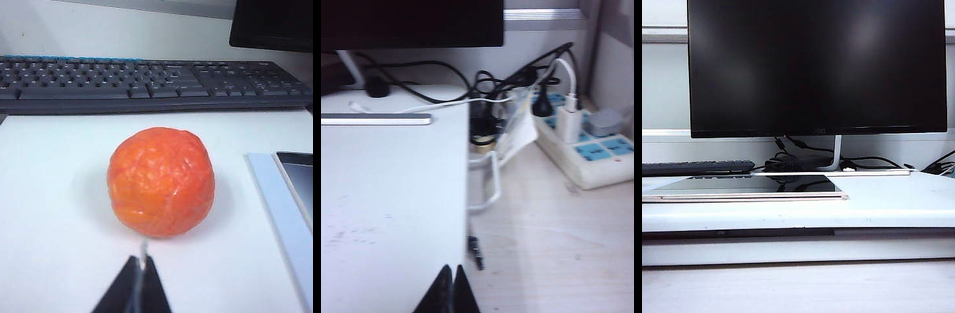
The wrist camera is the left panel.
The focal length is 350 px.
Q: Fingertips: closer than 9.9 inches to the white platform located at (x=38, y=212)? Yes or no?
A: yes
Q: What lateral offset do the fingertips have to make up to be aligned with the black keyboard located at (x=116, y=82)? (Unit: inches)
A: left: 2.6 inches
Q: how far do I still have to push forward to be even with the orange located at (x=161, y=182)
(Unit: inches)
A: 4.3 inches
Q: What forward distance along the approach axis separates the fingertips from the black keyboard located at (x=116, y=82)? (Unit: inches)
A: 13.1 inches
